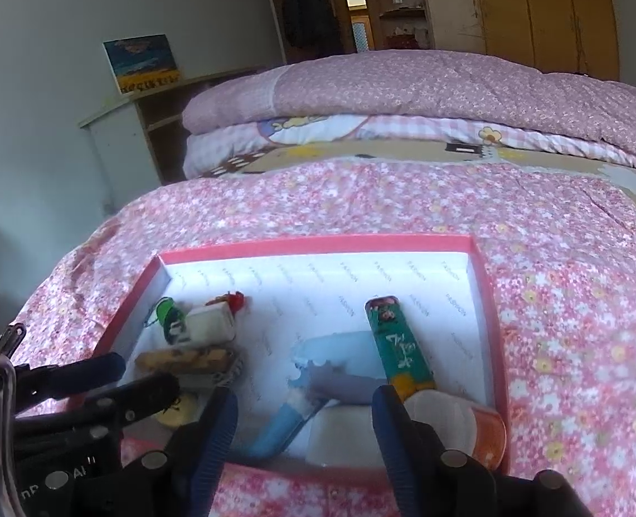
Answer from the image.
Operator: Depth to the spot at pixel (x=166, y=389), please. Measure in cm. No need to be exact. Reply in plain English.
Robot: The z-distance from the camera to the spot at pixel (x=166, y=389) is 15 centimetres.
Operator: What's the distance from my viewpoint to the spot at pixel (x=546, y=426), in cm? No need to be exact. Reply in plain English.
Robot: From where the picture was taken, the spot at pixel (x=546, y=426) is about 15 centimetres away.
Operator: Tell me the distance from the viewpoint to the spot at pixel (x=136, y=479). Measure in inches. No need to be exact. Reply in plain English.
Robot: From the viewpoint of this photo, the spot at pixel (x=136, y=479) is 2 inches away.
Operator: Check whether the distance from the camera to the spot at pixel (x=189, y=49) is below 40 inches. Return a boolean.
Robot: false
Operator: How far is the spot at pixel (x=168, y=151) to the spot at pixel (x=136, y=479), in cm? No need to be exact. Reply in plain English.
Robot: Between the spot at pixel (x=168, y=151) and the spot at pixel (x=136, y=479), the distance is 153 centimetres.
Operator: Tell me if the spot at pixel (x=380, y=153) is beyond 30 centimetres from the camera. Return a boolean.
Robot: true
